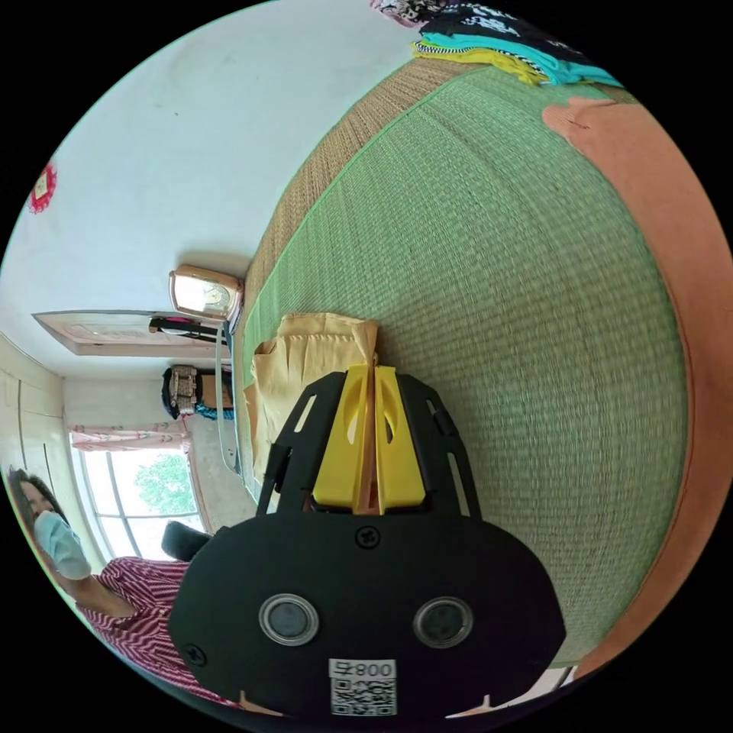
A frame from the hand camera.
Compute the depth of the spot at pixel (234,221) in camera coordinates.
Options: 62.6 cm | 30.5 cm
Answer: 62.6 cm
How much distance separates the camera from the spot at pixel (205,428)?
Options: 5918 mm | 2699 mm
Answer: 2699 mm
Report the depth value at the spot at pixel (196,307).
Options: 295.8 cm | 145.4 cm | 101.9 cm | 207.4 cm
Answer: 101.9 cm
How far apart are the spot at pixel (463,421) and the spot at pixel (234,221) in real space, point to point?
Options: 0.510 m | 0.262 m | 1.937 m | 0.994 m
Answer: 0.994 m
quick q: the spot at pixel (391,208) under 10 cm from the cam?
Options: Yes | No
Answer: No
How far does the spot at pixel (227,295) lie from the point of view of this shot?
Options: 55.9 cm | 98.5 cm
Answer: 98.5 cm
